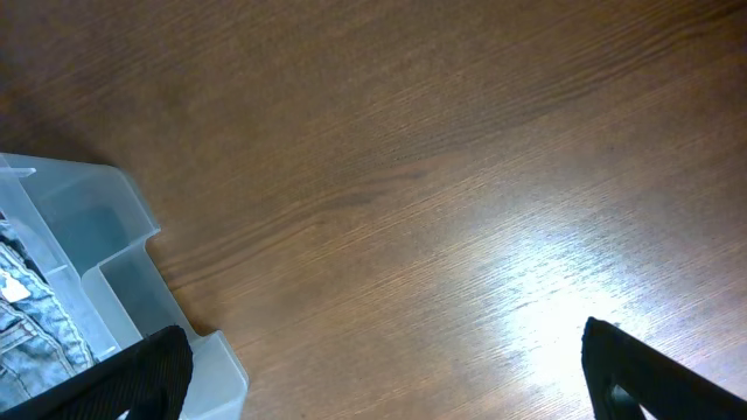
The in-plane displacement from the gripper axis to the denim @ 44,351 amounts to 0.243 m to the left and 0.142 m down.
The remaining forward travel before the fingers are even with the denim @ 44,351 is 0.137 m.
